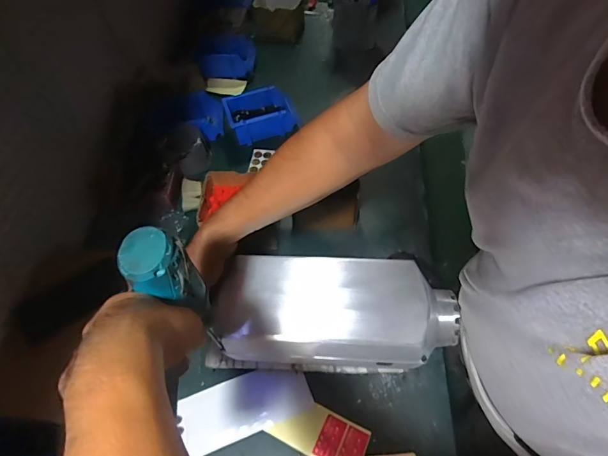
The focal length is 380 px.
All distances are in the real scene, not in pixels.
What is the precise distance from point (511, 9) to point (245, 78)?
3.479 ft

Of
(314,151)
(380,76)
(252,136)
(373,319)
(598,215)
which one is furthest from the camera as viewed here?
(252,136)

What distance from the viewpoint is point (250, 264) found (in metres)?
0.572

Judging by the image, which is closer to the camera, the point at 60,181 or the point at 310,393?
the point at 310,393

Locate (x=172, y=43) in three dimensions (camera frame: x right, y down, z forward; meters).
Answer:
(-0.352, -0.492, 1.014)

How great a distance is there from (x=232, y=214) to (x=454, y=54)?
31.0 centimetres

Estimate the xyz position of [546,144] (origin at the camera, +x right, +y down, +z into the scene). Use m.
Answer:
(0.132, -0.045, 0.207)

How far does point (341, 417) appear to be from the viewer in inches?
24.42

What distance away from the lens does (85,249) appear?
0.735 metres

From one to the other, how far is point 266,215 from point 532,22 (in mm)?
338

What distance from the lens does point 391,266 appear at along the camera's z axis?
1.811 ft

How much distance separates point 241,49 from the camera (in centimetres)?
115.1

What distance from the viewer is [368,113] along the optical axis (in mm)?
394

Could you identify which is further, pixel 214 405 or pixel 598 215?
pixel 214 405

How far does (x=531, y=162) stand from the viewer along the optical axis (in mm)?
216

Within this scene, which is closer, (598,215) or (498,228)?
(598,215)

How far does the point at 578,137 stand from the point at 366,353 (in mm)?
401

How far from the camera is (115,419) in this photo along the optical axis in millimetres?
166

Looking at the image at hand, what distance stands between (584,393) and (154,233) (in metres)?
0.303

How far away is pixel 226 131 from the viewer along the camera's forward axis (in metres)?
1.001

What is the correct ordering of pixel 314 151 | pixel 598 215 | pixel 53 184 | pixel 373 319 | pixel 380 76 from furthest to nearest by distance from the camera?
pixel 53 184, pixel 373 319, pixel 314 151, pixel 380 76, pixel 598 215

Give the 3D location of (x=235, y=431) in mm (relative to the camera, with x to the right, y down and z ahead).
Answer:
(-111, 331, 619)

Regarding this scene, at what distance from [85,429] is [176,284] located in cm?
15.7
